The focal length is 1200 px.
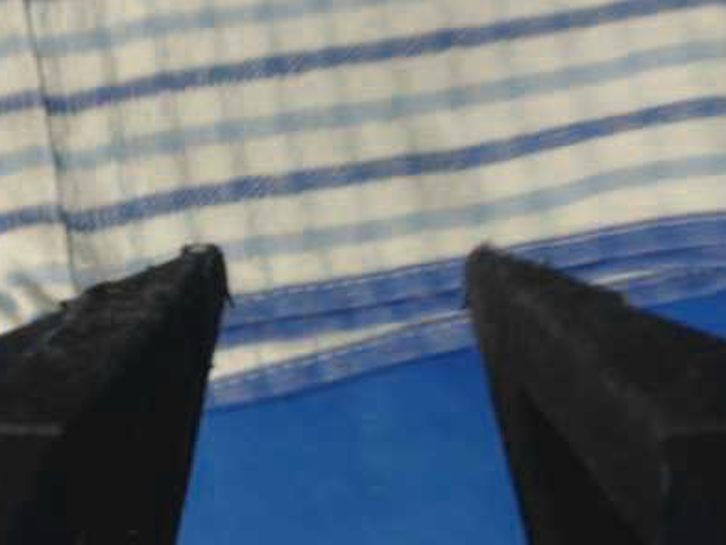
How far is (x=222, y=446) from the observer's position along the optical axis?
270 mm

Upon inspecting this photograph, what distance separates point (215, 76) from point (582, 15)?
3.33 inches

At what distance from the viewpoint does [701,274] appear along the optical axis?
269 mm

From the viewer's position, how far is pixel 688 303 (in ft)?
0.89

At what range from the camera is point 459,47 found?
27.1 cm

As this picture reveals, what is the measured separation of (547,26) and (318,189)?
6.4 cm

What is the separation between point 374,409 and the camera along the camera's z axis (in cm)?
27.0

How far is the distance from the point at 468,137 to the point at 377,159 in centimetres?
2.1

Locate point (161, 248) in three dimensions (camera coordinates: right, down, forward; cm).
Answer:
(-4.5, -0.5, 26.9)

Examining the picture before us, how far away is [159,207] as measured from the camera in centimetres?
27.0

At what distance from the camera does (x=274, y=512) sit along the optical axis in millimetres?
269

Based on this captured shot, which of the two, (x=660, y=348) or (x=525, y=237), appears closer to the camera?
(x=660, y=348)

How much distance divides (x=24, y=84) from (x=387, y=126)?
0.274 ft

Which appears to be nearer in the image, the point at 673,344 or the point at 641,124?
the point at 673,344

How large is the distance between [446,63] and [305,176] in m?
0.04

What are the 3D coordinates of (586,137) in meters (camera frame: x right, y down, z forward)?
(0.050, -0.030, 0.270)

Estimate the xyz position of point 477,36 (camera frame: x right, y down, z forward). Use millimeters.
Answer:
(26, -54, 272)

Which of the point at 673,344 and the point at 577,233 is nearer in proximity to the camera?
the point at 673,344

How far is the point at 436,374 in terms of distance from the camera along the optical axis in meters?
0.27

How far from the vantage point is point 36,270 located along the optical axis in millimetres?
268

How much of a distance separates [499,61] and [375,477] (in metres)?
0.10
